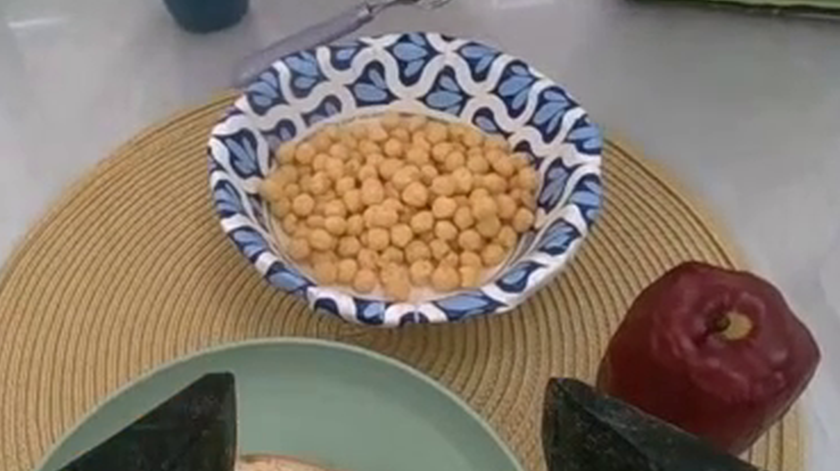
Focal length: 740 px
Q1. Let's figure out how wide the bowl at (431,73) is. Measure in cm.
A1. It measures about 17.0 cm.

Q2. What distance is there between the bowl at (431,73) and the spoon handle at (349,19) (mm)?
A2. That's roughly 107 mm.

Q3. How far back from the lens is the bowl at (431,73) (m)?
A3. 0.389 m or so.

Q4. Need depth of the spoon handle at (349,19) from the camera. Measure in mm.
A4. Approximately 469 mm.

